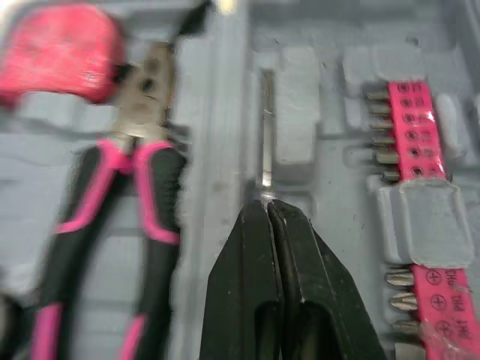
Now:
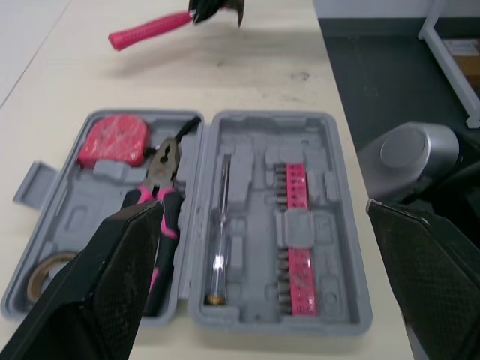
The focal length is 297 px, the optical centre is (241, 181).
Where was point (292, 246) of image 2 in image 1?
[425, 263]
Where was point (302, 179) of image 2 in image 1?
[428, 113]
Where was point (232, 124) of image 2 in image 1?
[272, 11]
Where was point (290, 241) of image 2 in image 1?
[419, 252]
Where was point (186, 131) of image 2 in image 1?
[185, 29]
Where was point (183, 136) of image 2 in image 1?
[181, 39]
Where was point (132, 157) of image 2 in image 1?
[90, 83]
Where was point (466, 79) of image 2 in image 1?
out of view
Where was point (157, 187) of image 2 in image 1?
[136, 140]
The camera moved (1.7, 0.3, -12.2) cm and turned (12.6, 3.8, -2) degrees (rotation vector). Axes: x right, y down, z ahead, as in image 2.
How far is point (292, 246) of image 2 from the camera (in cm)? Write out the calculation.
Same point in image 1: (425, 263)
Lens distortion: small
With the camera's turn undone = (425, 263) rotated by (-12.6, -3.8, 2) degrees = (410, 341)
Disparity in x = 410 - 292 = 118 px
Pixels from centre = 410 - 241 = 169 px
Depth = (focal length × move right - pixels from centre × move ahead) / disparity = (297 × 1.7 - 169 × (-12.2)) / 118 = (504.9 - (-2061.8)) / 118 = 2566.7 / 118 = 21.8 cm
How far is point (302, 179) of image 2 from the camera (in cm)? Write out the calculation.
Same point in image 1: (428, 113)
Lens distortion: small
With the camera's turn undone = (428, 113) rotated by (-12.6, -3.8, 2) degrees = (399, 187)
Disparity in x = 399 - 302 = 97 px
Pixels from centre = 399 - 241 = 158 px
Depth = (focal length × move right - pixels from centre × move ahead) / disparity = (297 × 1.7 - 158 × (-12.2)) / 97 = (504.9 - (-1927.6)) / 97 = 2432.5 / 97 = 25.1 cm
